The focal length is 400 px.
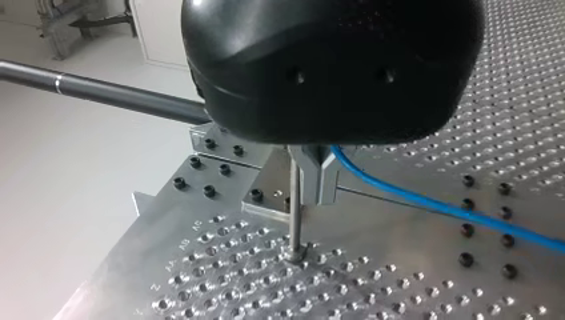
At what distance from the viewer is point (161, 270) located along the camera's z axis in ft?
0.976

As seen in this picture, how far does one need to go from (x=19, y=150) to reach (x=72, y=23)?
0.812 meters

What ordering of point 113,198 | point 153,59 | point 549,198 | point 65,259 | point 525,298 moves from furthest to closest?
point 153,59 > point 113,198 > point 65,259 > point 549,198 > point 525,298

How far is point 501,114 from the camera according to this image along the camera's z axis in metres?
0.449

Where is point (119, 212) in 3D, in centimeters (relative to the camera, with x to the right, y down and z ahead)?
(-52.5, 12.6, 127.2)

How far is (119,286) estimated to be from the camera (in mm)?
288

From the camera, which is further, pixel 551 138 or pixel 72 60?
pixel 72 60

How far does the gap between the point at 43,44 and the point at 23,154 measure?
878 millimetres

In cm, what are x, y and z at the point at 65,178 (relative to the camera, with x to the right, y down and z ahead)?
(-73.9, 1.8, 135.9)

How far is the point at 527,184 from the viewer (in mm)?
367

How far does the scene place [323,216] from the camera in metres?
0.335

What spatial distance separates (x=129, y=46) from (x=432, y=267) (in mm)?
2059

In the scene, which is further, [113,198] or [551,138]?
[113,198]

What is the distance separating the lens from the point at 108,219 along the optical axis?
1.255m

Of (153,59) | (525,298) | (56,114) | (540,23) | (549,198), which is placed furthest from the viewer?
(153,59)

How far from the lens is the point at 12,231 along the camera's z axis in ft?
3.964

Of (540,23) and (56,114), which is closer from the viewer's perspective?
(540,23)

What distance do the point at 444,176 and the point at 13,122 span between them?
5.580 feet

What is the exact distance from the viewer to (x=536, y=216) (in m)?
0.338

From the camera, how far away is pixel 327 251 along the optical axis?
1.016 ft

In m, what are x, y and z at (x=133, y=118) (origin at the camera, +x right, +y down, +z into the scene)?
(-0.601, -0.214, 1.594)

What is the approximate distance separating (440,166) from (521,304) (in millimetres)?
145

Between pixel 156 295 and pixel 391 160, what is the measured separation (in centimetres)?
23.9
